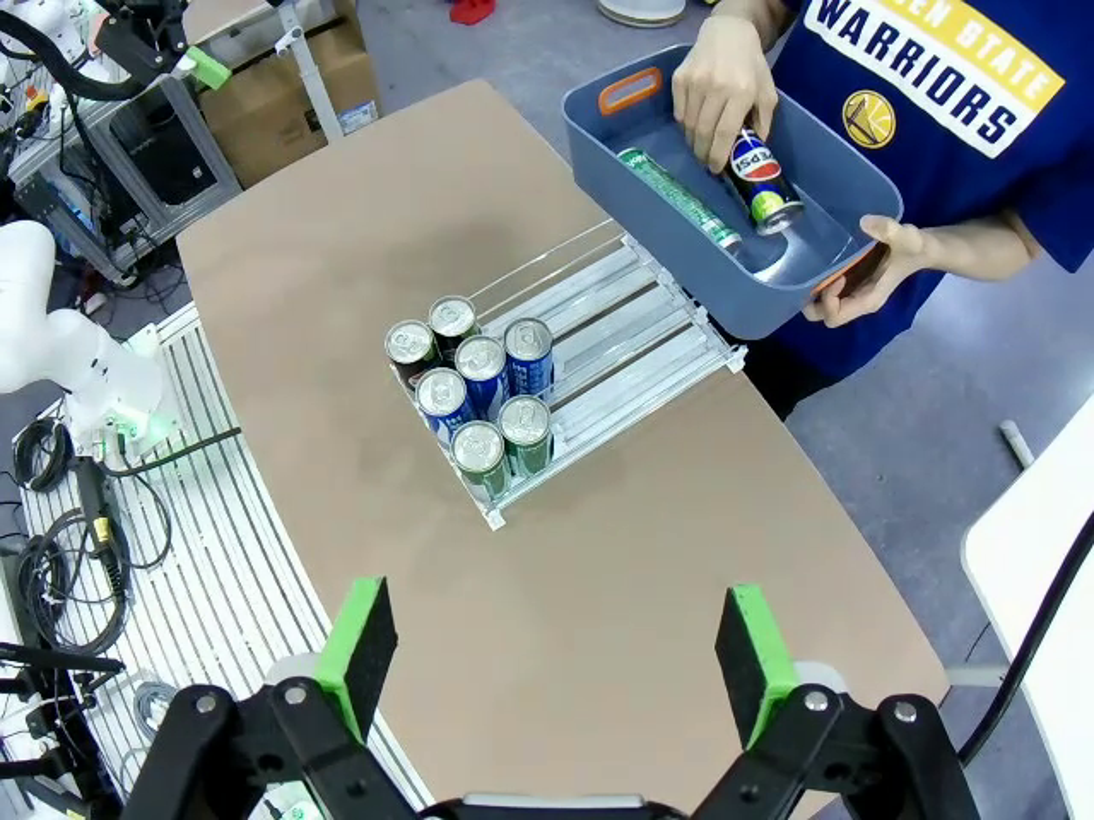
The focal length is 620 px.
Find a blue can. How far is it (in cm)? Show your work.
Location: (441, 392)
Endpoints: (426, 415), (467, 395)
Apparent size = sqrt((467 - 426)^2 + (415 - 395)^2) = 46 px
Physical size ≈ 4.6 cm
Depth = focal length * physical size / apparent size = 620 * 4.6 / 46 = 62.0 cm
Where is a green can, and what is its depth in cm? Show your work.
Location: (525, 417)
Endpoints: (504, 441), (549, 429)
Apparent size = sqrt((549 - 504)^2 + (441 - 429)^2) = 47 px
Physical size ≈ 4.5 cm
Depth = focal length * physical size / apparent size = 620 * 4.5 / 47 = 59.4 cm
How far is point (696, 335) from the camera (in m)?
0.777
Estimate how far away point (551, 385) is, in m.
0.722
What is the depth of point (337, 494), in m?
0.720
